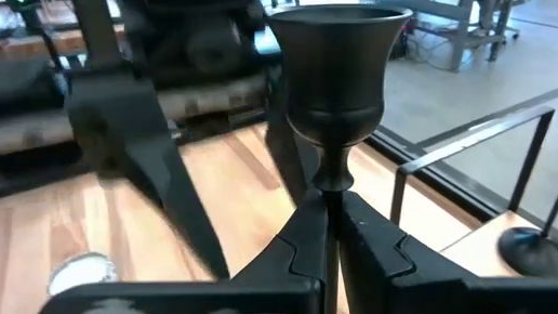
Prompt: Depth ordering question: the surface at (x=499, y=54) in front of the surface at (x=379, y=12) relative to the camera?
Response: no

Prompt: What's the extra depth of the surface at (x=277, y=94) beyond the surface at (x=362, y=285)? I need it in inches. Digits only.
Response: 3.1

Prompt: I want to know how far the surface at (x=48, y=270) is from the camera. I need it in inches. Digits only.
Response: 17.2

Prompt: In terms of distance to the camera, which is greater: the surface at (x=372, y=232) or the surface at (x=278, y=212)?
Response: surface at (x=278, y=212)

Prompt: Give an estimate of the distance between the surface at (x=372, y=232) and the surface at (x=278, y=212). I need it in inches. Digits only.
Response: 16.6

